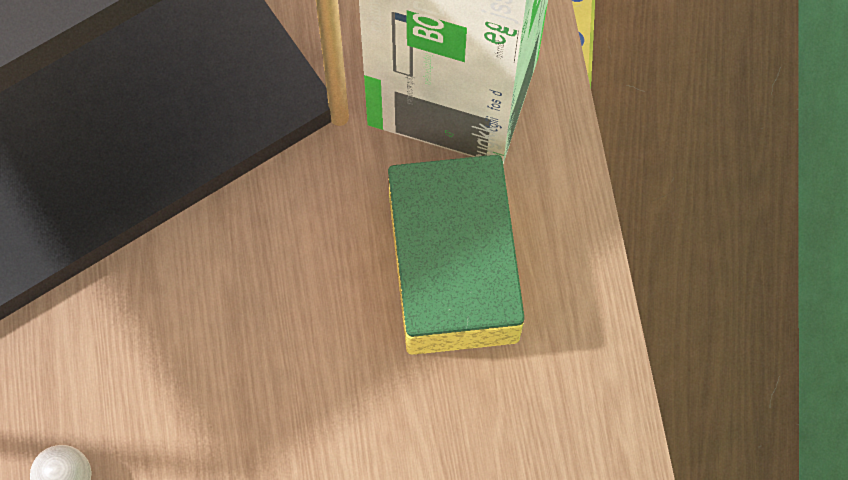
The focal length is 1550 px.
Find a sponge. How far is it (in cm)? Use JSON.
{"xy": [455, 254], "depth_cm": 75.0}
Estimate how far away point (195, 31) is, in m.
0.814
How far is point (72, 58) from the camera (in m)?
0.809
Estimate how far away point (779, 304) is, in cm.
141.4
